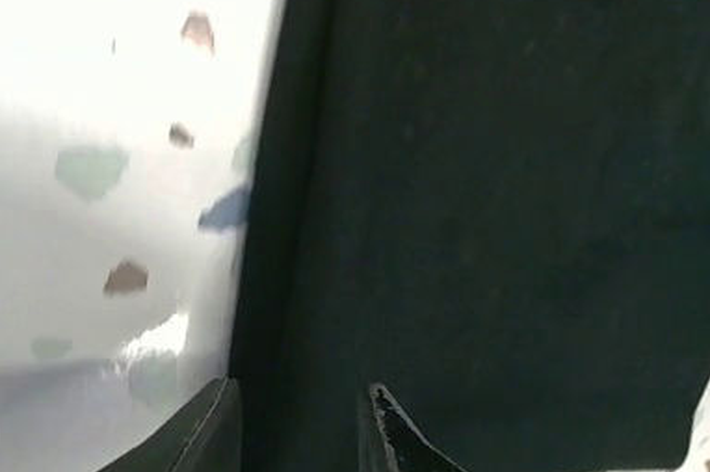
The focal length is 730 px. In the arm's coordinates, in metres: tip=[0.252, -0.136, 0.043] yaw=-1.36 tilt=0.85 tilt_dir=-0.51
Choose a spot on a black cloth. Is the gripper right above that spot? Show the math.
Black cloth: at (521, 121)
Going straight down, the gripper lands at: (211, 346)
Offset right in the picture ≈ 0.107 m
Offset up in the picture ≈ 0.052 m
Picture right, in the arm's axes = (cos(yaw), sin(yaw)) = (cos(-1.36), sin(-1.36)) = (0.209, -0.978)
Picture up, in the arm's axes = (-sin(yaw), cos(yaw)) = (0.978, 0.209)
Move = offset right × picture right + offset up × picture up = 0.107 × (0.209, -0.978) + 0.052 × (0.978, 0.209) = (0.073, -0.094) m
New position = tip + move = (0.252, -0.136) + (0.073, -0.094) = (0.325, -0.230) m
Distance to move = √(0.073² + (-0.094)²) = 0.119 m
Lined up (within 0.02 m)? 0.119 ≥ 0.02, so no
